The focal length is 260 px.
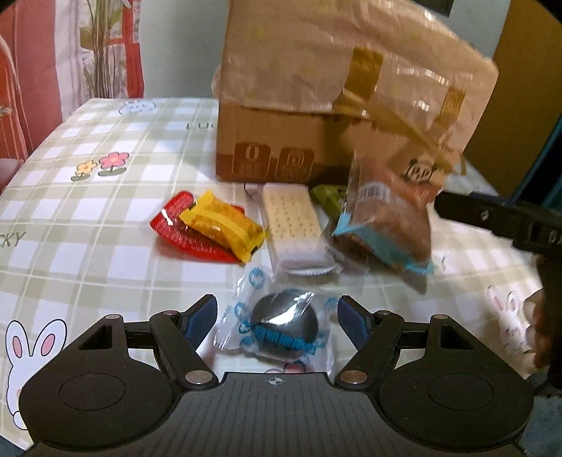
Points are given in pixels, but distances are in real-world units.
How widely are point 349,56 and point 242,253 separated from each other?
18.8 cm

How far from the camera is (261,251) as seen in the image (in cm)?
22.4

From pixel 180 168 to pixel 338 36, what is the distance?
216 millimetres

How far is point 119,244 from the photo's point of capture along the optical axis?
0.662ft

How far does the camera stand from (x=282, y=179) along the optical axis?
27.5cm

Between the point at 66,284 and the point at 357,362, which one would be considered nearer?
the point at 357,362

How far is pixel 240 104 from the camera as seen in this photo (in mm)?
207

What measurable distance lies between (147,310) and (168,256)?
0.051 meters

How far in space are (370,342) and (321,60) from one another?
0.206 m

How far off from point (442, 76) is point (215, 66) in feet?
4.263

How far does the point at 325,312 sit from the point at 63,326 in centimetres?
20.6

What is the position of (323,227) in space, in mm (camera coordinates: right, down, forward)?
(46, -10, 255)

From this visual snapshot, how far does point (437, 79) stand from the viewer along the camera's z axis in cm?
18.4

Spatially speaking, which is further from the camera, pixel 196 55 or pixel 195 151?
pixel 196 55

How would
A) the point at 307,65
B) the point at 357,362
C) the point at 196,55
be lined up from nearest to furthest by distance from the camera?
the point at 357,362 → the point at 307,65 → the point at 196,55

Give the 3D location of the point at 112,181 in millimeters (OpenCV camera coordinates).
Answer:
(-184, -64, 250)

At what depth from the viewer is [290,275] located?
8.28 inches

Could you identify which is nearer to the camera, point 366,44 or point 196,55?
point 366,44

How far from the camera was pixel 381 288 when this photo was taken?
21.7 cm

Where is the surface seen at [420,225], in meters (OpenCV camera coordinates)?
(0.134, -0.012, 0.220)

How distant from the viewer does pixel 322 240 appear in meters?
0.219

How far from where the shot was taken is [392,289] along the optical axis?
21.9cm

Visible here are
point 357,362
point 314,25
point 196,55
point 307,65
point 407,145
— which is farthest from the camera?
point 196,55
